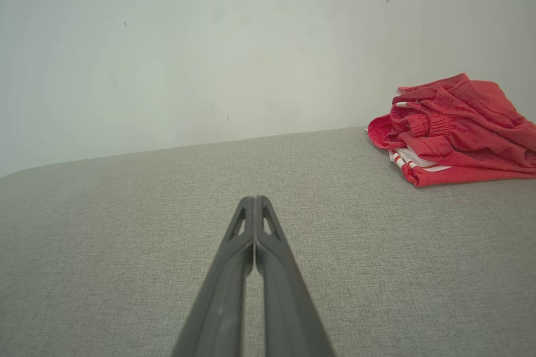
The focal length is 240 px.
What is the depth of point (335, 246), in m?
0.22
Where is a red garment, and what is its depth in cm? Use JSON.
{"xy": [453, 119], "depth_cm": 26.3}
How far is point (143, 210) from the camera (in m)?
0.29
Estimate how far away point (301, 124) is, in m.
0.64
